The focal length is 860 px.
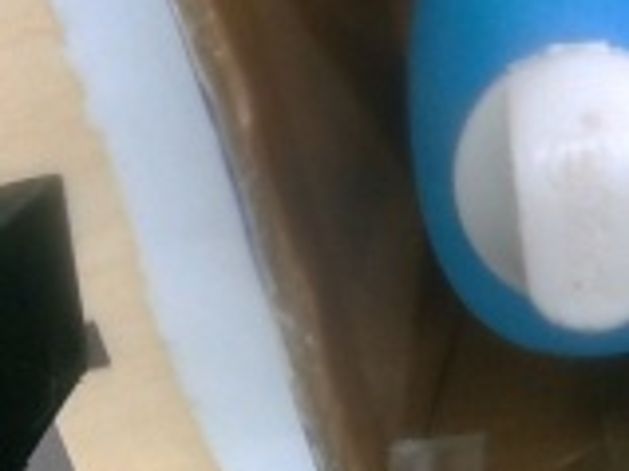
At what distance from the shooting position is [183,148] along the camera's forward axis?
0.34 metres

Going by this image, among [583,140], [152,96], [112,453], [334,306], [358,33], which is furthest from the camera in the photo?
[112,453]

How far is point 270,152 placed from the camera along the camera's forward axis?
0.15m

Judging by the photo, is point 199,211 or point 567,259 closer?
point 567,259

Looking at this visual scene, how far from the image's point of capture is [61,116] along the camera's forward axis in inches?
14.17

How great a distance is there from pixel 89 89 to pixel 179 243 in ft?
0.23

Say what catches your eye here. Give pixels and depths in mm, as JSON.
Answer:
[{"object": "bottle", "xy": [575, 5], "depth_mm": 117}, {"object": "box", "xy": [278, 124], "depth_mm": 162}]

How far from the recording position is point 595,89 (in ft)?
0.33

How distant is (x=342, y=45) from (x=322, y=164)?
0.169 feet

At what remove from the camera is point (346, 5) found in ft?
0.76

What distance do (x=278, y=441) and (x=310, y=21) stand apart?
0.22 metres

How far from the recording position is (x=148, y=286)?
1.200 ft

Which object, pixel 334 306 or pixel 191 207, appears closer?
pixel 334 306

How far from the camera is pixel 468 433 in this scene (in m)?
0.18

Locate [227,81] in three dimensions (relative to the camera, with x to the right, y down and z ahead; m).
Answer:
(-0.014, -0.026, 0.147)

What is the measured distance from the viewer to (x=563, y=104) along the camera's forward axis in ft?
0.33

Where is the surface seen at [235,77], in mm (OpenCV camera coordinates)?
(-13, -27, 149)

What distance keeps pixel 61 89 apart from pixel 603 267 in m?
0.30
